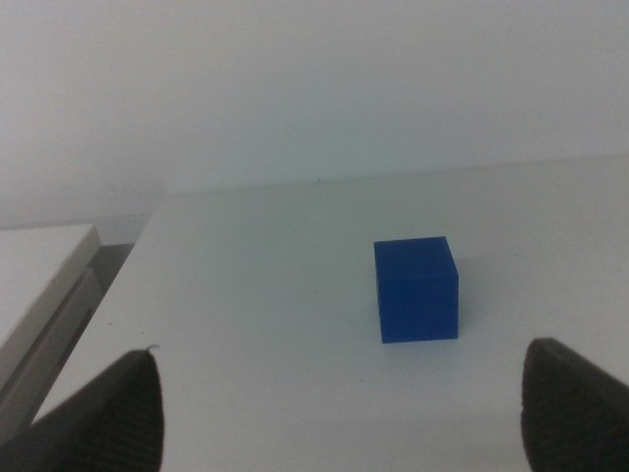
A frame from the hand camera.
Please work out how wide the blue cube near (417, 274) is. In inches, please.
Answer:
Approximately 2.0 inches
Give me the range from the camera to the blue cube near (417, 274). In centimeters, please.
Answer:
Approximately 37.1 centimeters
